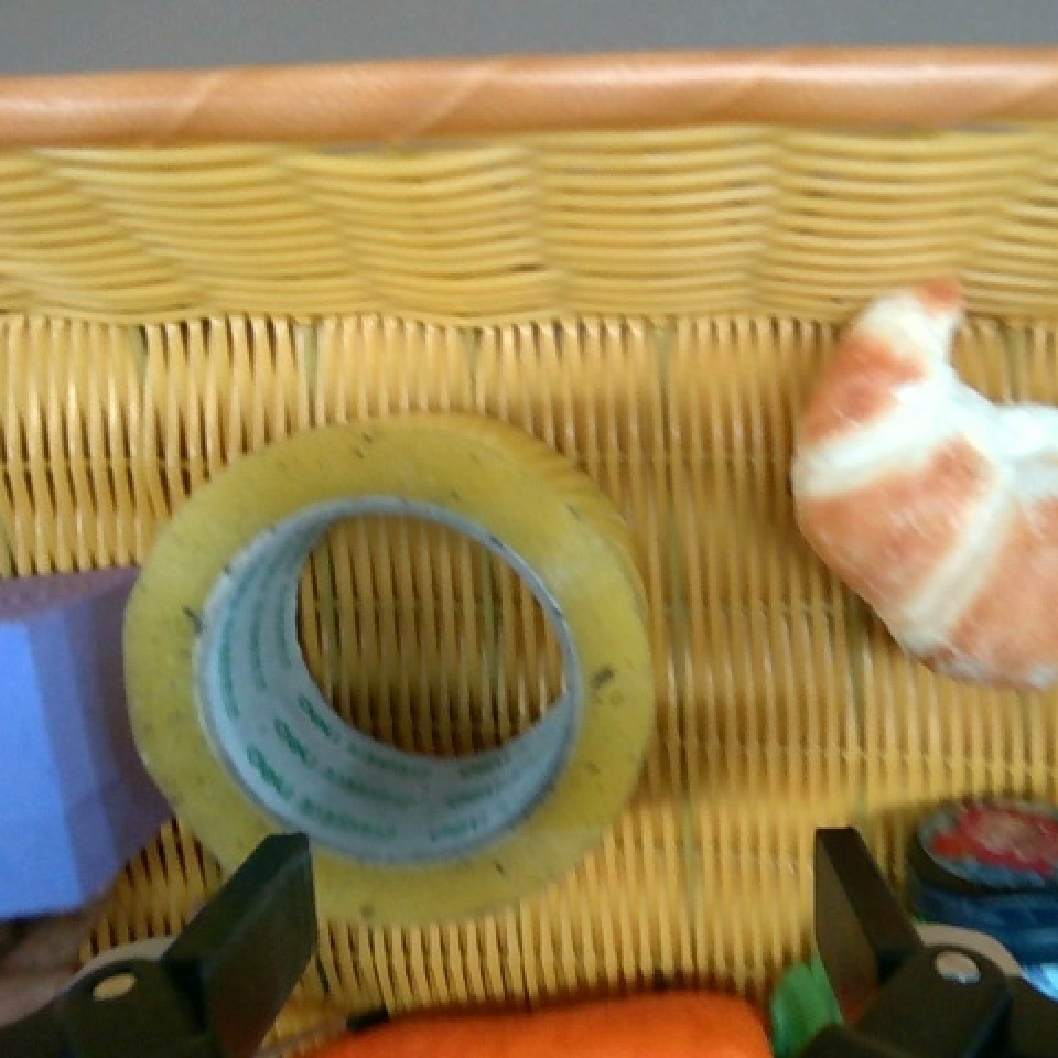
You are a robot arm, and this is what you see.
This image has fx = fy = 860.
Query: Splitting the image with a vertical line between the tape and the croissant, is the croissant in the left or right part?
[A] right
[B] left
Result: A
Query: If the camera pans left, will the croissant drift toward the middle of the frame?
[A] yes
[B] no
Result: B
Query: Working rightmost-first in the camera view, which should be grasped before the other, the tape or the orange carrot?
[A] the orange carrot
[B] the tape
Result: A
